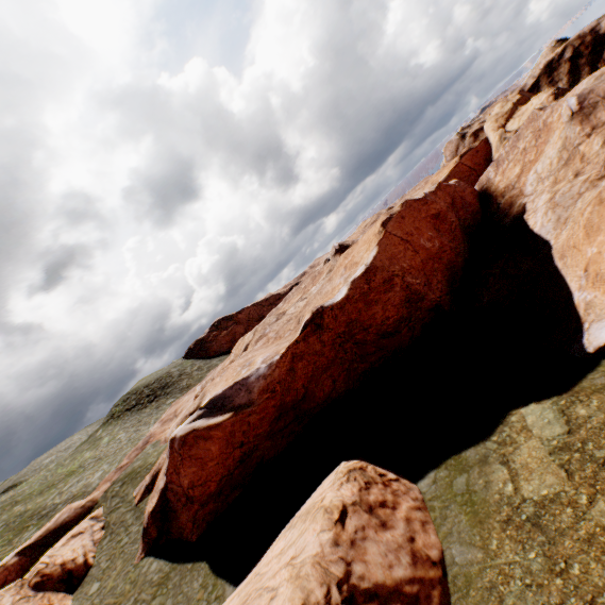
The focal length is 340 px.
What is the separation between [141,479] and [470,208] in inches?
1590

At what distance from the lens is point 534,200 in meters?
26.7

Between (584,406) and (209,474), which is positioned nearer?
(584,406)

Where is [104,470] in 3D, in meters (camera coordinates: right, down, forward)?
(-21.11, 17.86, 37.45)

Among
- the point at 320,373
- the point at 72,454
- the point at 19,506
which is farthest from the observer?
the point at 72,454

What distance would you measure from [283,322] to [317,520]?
19243mm

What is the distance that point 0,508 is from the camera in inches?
1745

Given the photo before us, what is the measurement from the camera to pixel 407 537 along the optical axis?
1212 centimetres

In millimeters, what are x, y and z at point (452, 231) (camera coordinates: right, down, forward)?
(13511, -6469, 30214)

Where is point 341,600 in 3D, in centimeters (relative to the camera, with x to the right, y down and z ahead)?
(112, 837, 996)

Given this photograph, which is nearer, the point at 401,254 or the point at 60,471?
the point at 401,254

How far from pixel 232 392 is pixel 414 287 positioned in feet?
46.0

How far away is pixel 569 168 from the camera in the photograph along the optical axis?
24620 millimetres

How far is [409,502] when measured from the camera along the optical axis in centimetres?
1366

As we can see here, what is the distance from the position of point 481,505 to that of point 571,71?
61.3 metres

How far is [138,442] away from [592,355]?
44.0 meters

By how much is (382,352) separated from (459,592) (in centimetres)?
1505

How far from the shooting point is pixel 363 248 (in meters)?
26.3

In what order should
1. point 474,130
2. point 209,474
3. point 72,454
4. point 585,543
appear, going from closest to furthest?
point 585,543
point 209,474
point 72,454
point 474,130

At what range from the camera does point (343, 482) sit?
570 inches

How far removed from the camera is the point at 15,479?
7132 cm

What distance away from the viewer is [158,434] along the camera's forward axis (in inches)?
1538

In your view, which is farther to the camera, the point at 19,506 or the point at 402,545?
the point at 19,506
